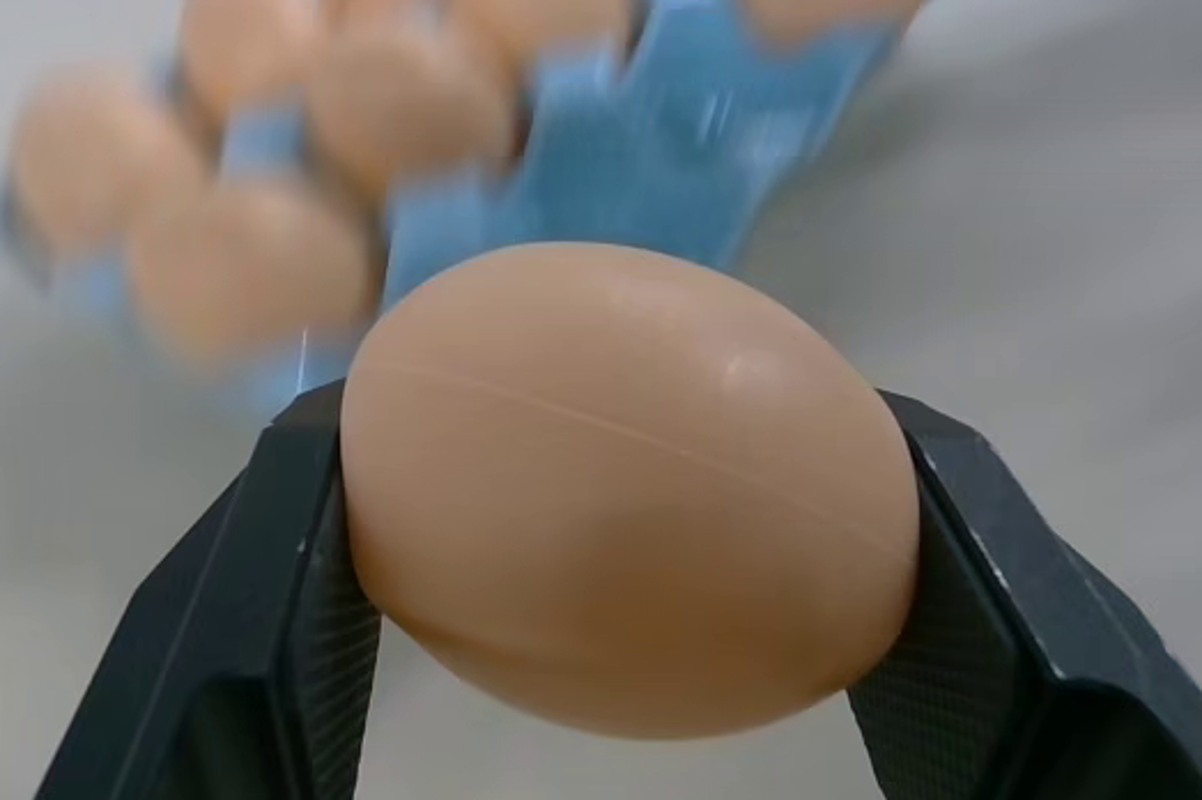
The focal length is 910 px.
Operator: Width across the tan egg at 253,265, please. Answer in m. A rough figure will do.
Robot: 0.04 m
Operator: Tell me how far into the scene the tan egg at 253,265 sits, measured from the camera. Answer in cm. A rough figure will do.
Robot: 15 cm
